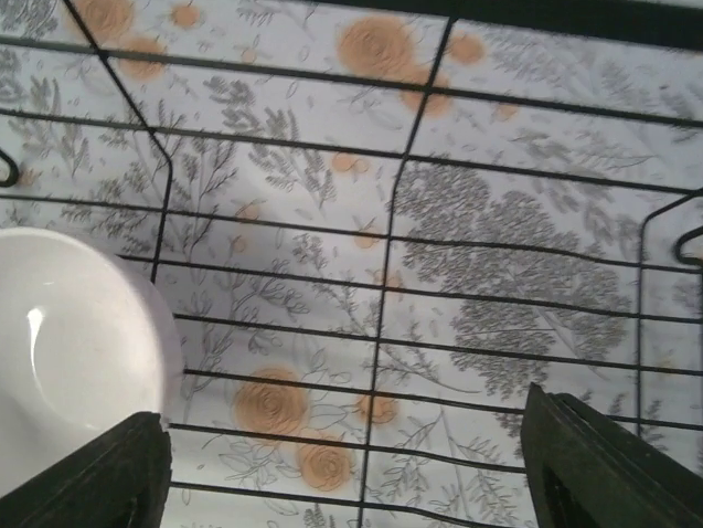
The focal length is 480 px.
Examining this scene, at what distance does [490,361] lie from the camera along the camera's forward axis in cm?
26.0

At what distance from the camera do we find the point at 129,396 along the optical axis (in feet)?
0.71

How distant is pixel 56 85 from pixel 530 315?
1.011ft

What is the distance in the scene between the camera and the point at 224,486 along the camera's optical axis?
24.0 cm

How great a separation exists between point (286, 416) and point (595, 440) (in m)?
0.20

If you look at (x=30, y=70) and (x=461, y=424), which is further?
(x=30, y=70)

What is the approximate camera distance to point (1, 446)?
0.19 meters

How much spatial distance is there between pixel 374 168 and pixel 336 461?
16.3cm

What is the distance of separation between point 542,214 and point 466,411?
0.395ft

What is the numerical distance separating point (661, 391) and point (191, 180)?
0.942ft

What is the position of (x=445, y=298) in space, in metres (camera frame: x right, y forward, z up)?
(0.052, 0.266, -0.019)

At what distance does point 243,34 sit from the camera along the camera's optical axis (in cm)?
29.0

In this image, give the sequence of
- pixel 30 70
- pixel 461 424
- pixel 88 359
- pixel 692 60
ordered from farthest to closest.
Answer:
pixel 692 60 → pixel 30 70 → pixel 461 424 → pixel 88 359

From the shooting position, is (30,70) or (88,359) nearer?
(88,359)

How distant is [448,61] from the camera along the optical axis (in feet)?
0.96

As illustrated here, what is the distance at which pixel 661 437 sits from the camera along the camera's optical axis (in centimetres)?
25.8

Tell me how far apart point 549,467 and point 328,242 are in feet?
0.64

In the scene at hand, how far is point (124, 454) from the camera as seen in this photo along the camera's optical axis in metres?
0.07

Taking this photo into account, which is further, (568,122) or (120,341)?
(568,122)

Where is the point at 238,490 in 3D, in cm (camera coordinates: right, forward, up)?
(-5.8, 24.0, -11.7)

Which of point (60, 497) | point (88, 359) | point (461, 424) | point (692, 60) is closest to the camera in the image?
point (60, 497)

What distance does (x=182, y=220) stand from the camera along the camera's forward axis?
266mm

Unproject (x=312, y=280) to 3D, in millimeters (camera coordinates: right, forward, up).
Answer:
(-22, 263, -9)
